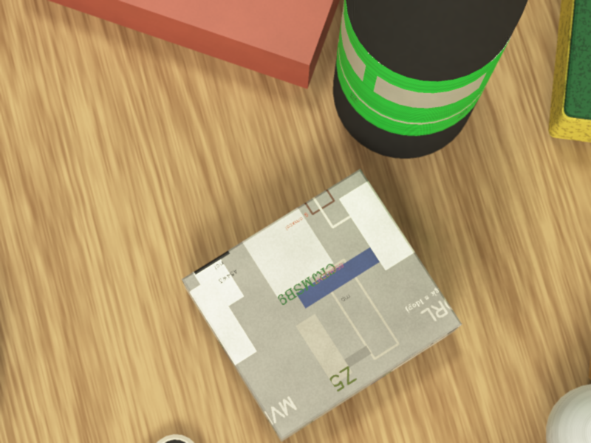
Input: How much is the distance from pixel x=225, y=253 to the box located at x=320, y=304?
Output: That's roughly 42 millimetres.
Input: dist pixel x=373, y=108 to pixel x=80, y=258?
Output: Straight line: 141 millimetres.
Input: For the log: distance between pixel x=289, y=22 and pixel x=92, y=134?
Output: Approximately 97 millimetres.
Input: Given 400 millimetres, is the box located at x=320, y=304 nearer the camera than that? Return a boolean.
Output: False
Input: What distance is there between pixel x=400, y=207 and pixel x=363, y=373?
Output: Just about 79 millimetres.
